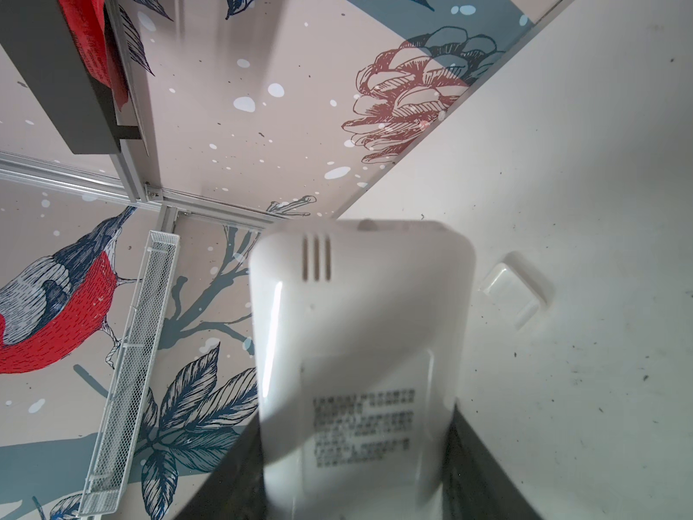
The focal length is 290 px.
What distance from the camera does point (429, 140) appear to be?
1.317 feet

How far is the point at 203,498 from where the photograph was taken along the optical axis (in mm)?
63

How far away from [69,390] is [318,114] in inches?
26.21

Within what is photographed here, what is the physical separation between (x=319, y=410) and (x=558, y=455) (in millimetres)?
227

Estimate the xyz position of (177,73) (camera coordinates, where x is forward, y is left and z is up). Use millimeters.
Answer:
(410, 233, 242)

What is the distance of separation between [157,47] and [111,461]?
2.116ft

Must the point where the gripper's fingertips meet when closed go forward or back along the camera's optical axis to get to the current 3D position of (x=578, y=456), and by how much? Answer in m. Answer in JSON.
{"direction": "forward", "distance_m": 0.099}

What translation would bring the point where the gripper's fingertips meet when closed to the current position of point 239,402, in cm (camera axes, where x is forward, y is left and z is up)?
(60.1, 25.1, -26.2)

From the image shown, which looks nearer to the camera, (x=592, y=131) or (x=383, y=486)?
(x=383, y=486)

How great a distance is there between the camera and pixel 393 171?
478 mm

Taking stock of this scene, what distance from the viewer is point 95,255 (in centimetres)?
63.7

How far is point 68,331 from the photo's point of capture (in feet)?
1.955

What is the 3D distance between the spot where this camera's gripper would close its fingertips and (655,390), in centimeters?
19.4

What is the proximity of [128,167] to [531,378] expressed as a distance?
2.188ft

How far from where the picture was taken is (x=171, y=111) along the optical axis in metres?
0.476

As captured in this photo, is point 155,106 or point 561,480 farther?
point 155,106

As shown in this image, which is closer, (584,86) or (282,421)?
(282,421)

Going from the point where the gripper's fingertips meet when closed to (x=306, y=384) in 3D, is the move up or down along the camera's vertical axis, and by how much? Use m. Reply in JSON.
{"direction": "up", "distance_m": 0.021}

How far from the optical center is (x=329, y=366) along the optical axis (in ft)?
0.229

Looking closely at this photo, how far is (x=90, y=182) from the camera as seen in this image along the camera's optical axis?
2.088 ft

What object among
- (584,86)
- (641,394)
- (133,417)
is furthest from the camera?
(133,417)

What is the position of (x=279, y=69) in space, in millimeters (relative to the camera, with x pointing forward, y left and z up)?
(390, 89, 237)

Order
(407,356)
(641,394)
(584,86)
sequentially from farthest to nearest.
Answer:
(584,86)
(641,394)
(407,356)

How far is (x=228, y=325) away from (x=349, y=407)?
28.14 inches

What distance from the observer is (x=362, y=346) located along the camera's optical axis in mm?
69

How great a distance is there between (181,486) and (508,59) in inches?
34.59

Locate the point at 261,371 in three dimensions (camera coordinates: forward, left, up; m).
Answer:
(0.071, 0.020, -0.025)
